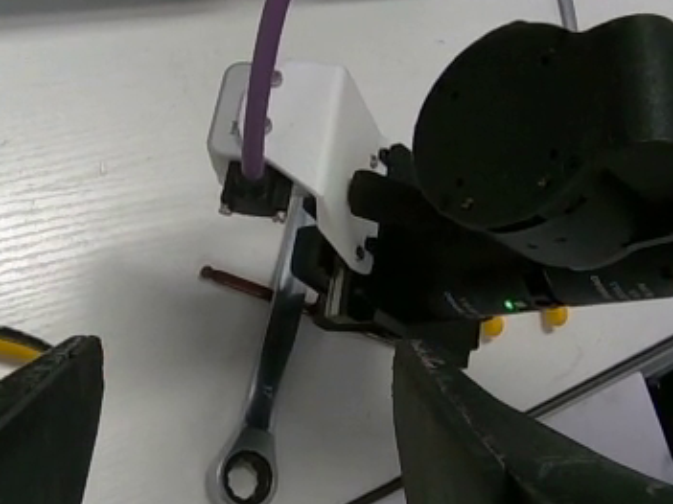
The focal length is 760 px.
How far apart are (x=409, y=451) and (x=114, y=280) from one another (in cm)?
26.1

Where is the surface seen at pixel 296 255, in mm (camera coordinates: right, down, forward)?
(-17, 2, 303)

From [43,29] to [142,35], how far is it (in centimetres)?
5.4

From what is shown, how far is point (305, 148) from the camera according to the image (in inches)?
9.95

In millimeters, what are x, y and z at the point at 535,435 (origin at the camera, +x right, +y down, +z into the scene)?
(25, 23, 96)

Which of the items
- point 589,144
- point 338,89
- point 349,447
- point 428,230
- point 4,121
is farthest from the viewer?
point 349,447

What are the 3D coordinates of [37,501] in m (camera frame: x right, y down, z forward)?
(-0.044, 0.037, 0.106)

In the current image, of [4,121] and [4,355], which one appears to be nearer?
[4,355]

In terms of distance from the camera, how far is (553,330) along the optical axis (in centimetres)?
50.1

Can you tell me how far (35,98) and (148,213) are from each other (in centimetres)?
8.0

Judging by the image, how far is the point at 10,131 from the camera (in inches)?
13.97

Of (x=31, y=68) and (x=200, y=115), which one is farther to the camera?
(x=200, y=115)

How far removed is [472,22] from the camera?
550 mm

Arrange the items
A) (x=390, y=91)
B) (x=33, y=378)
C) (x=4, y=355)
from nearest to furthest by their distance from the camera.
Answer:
(x=33, y=378) → (x=4, y=355) → (x=390, y=91)

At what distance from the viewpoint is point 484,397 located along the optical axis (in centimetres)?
11.1

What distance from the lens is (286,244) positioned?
0.41 meters

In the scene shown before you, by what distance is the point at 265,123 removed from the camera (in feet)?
0.80

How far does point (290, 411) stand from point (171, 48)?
0.21m

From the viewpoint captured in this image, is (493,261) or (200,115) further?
(200,115)

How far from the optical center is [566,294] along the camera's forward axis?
270 millimetres

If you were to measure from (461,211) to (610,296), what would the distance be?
84 mm

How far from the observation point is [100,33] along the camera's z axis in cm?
39.5

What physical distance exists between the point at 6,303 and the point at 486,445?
29.2 cm
